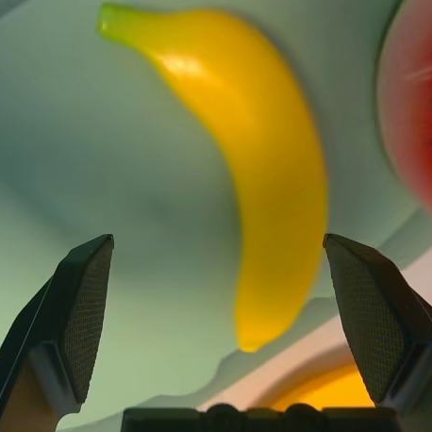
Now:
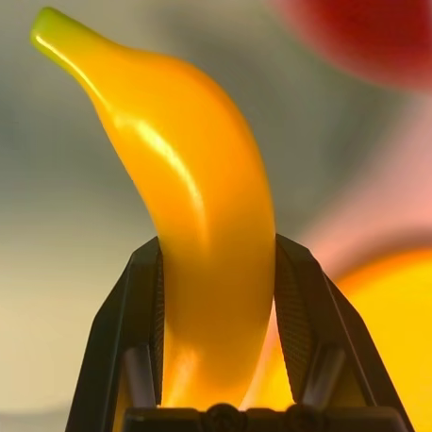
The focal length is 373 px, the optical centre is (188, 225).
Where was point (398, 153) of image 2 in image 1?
[419, 291]
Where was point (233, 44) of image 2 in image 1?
[338, 159]
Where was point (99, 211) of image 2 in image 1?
[155, 268]
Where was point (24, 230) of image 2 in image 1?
hidden
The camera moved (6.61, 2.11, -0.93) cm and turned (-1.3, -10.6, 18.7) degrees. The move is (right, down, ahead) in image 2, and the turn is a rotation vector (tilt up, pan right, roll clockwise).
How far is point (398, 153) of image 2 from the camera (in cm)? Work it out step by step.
Match in image 1: (419, 291)
Lens distortion: small
With the camera's turn undone = (419, 291) rotated by (1.3, 10.6, -18.7) degrees = (536, 190)
Parallax in x = 536 - 398 = 138 px
Pixels from centre = 536 - 188 = 348 px
Depth = (focal length · move right - pixels from centre · move ahead) / parallax = (373 · 6.61 - 348 · (-0.93)) / 138 = (2465.53 - (-323.64)) / 138 = 2789.17 / 138 = 20.2 cm
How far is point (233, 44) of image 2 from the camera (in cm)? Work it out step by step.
Match in image 1: (338, 159)
Lens distortion: small
With the camera's turn undone = (338, 159) rotated by (1.3, 10.6, -18.7) degrees = (391, 83)
Parallax in x = 391 - 233 = 158 px
Pixels from centre = 391 - 188 = 203 px
Depth = (focal length · move right - pixels from centre · move ahead) / parallax = (373 · 6.61 - 203 · (-0.93)) / 158 = (2465.53 - (-188.79)) / 158 = 2654.32 / 158 = 16.8 cm
